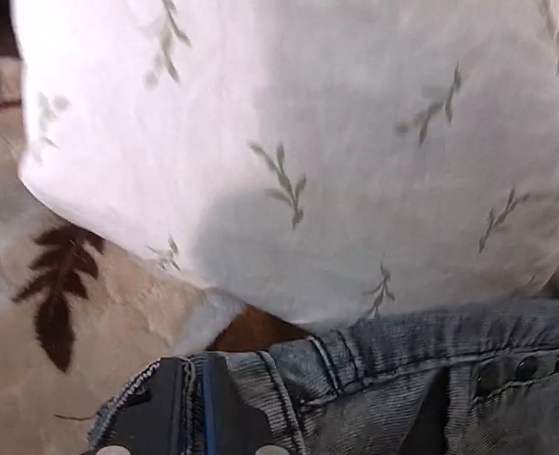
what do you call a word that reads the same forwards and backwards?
it's called a palindrome, like "level".
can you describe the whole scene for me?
a white, pillow-like item printed with small green sprigs fills most of the upper part of the view, with a soft shadow falling across it. below it is some worn blue-grey denim with visible seams, and dark gripper jaws poke in at the bottom edge. underneath, there's a beige fabric with a dark brown leaf shape on it.
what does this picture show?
it shows a gripper over a pair of faded denim jeans, next to a white pillow with a green leafy sprig print, on a beige patterned blanket or cover.
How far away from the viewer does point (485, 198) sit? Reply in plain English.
Somewhere near 128 millimeters.
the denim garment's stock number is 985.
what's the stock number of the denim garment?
it's 985.
